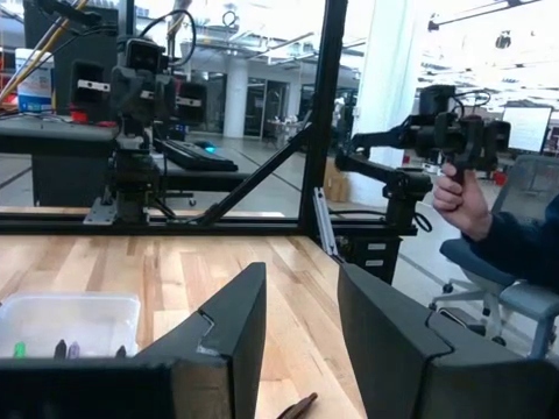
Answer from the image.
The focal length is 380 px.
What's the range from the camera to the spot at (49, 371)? roughly 3.4 cm
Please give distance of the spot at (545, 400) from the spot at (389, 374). roughly 3.8 cm
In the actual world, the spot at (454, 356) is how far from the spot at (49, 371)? roughly 5.4 cm
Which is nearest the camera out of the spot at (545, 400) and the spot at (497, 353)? the spot at (545, 400)
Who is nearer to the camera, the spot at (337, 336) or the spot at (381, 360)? the spot at (381, 360)
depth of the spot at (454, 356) roughly 5.8 cm
